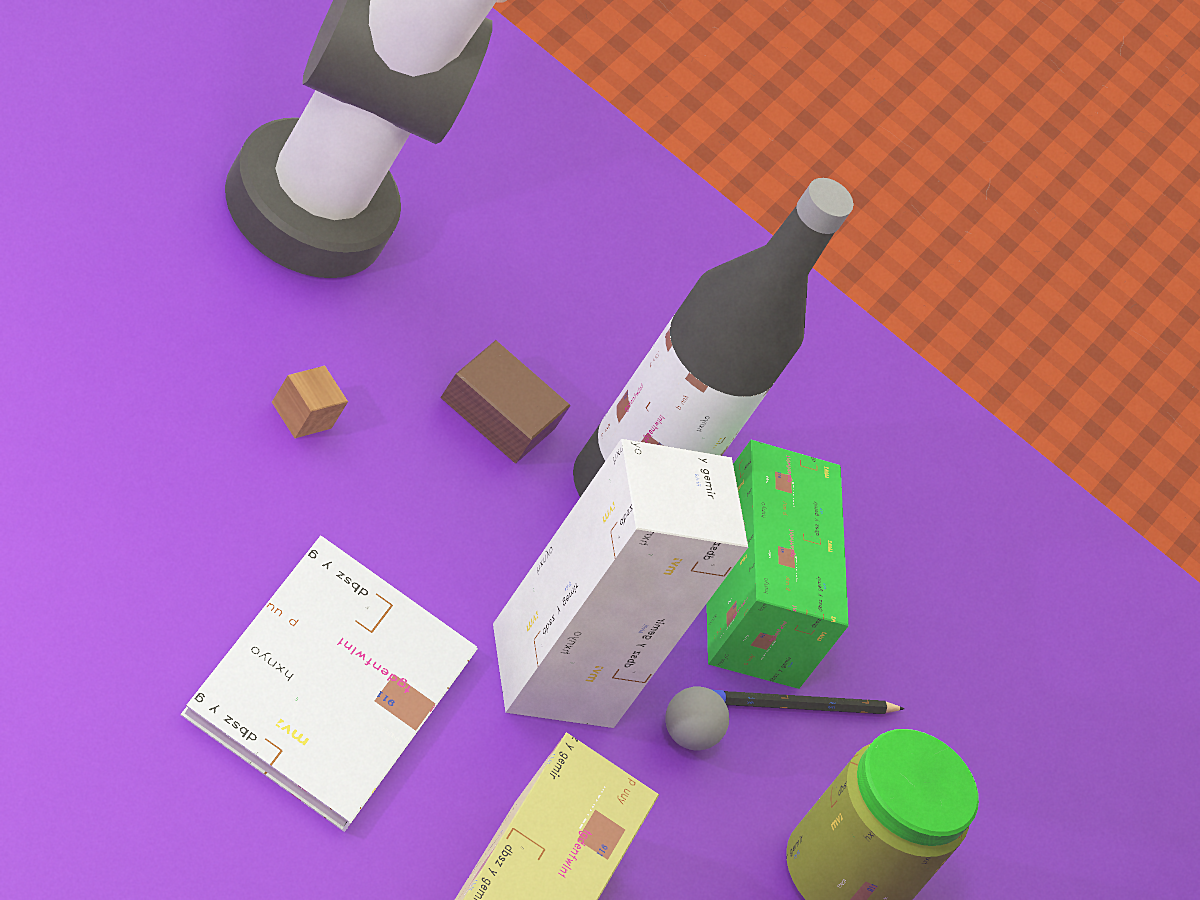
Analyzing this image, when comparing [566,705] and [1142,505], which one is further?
[1142,505]

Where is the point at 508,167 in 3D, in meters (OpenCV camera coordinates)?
(-0.062, -0.192, 3.193)

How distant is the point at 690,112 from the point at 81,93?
4.940 ft

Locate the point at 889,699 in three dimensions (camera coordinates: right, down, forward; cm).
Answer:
(18.7, 16.1, 303.9)

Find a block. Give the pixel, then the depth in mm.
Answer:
(505,401), 3017 mm

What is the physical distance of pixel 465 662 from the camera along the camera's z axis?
9.490 feet

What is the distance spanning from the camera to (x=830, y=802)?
2870 millimetres

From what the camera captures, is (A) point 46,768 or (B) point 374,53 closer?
(A) point 46,768

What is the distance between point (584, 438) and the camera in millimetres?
3067

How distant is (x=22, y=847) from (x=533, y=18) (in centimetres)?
194.0

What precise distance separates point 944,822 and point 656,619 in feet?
0.70

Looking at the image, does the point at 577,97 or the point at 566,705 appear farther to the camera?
the point at 577,97

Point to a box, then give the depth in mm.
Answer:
(619, 583), 2801 mm

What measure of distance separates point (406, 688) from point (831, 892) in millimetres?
289

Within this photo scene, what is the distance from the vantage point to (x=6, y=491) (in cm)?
283.7

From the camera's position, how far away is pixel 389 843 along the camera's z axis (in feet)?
9.17

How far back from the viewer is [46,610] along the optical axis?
2.79 m

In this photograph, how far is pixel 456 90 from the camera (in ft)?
9.64

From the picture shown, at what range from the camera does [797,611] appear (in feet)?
9.68
